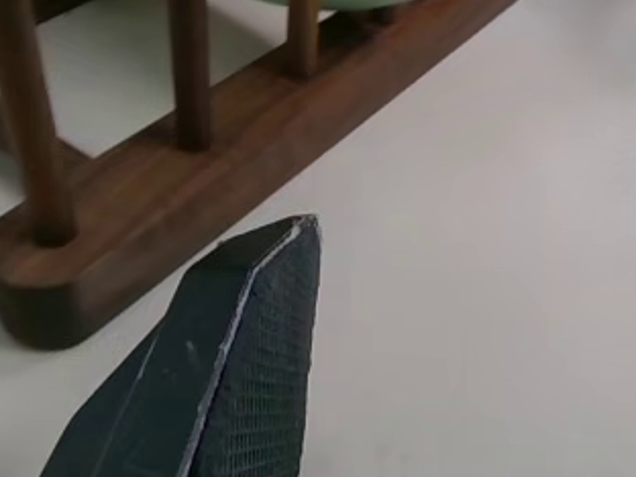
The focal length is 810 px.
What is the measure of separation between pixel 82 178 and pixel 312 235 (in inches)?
3.46

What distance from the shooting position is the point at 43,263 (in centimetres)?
16.0

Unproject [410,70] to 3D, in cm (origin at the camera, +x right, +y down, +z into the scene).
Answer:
(2.7, -4.9, 23.3)

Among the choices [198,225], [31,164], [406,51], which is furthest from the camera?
[406,51]

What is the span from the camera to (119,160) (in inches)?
7.09

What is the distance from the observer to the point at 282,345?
3.46 inches

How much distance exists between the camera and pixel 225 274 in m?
0.081

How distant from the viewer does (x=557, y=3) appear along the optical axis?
0.909ft

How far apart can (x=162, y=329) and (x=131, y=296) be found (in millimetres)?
102

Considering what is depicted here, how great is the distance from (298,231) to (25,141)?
70mm

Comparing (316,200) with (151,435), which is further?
(316,200)

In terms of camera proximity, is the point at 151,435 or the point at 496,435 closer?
the point at 151,435

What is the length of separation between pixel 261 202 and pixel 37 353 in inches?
2.38

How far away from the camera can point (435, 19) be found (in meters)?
0.235

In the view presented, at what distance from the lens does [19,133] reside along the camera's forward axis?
144mm

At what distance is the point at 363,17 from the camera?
22.5 cm

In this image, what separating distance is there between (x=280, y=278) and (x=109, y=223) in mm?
89

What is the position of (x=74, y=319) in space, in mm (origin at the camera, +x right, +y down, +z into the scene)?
(-46, 15, 163)

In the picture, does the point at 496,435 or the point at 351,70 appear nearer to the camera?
the point at 496,435

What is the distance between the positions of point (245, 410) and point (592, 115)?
7.43 inches

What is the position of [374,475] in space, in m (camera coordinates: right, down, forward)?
(0.011, 0.043, 0.150)

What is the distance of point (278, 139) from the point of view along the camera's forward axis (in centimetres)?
19.4

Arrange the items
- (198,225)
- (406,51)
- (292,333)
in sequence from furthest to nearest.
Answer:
(406,51) → (198,225) → (292,333)
